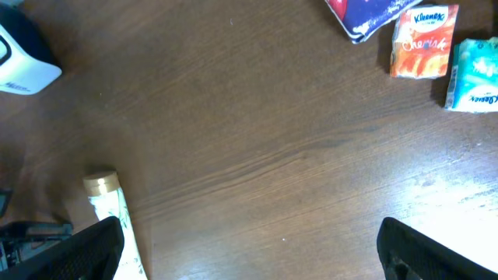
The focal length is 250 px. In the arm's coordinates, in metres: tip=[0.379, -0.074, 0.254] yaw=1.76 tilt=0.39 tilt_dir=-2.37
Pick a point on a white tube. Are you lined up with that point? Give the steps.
White tube: pixel (106, 197)
Going straight down, the gripper lands at: (289, 145)
Gap right in the picture ≈ -0.276 m
Gap up in the picture ≈ -0.089 m
Picture right, in the arm's axes = (cos(yaw), sin(yaw)) = (cos(1.76), sin(1.76)) = (-0.188, 0.982)
Picture up, in the arm's axes = (-sin(yaw), cos(yaw)) = (-0.982, -0.188)
Move = gap right · picture right + gap up · picture up = -0.276 · (-0.188, 0.982) + (-0.089) · (-0.982, -0.188) = (0.139, -0.254) m
Target = tip + move = (0.379, -0.074) + (0.139, -0.254) = (0.518, -0.328) m
Distance to move = √(0.139² + (-0.254)²) = 0.290 m
Lined up (within 0.02 m)? 0.290 ≥ 0.02, so no
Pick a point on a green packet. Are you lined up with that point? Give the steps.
Green packet: pixel (472, 88)
Going straight down, the gripper lands at: (289, 145)
Gap right in the picture ≈ 0.203 m
Gap up in the picture ≈ 0.074 m
Picture right, in the arm's axes = (cos(yaw), sin(yaw)) = (cos(1.76), sin(1.76)) = (-0.188, 0.982)
Picture up, in the arm's axes = (-sin(yaw), cos(yaw)) = (-0.982, -0.188)
Move = gap right · picture right + gap up · picture up = 0.203 · (-0.188, 0.982) + 0.074 · (-0.982, -0.188) = (-0.111, 0.185) m
Target = tip + move = (0.379, -0.074) + (-0.111, 0.185) = (0.268, 0.111) m
Distance to move = √((-0.111)² + 0.185²) = 0.216 m
Lined up (within 0.02 m)? 0.216 ≥ 0.02, so no
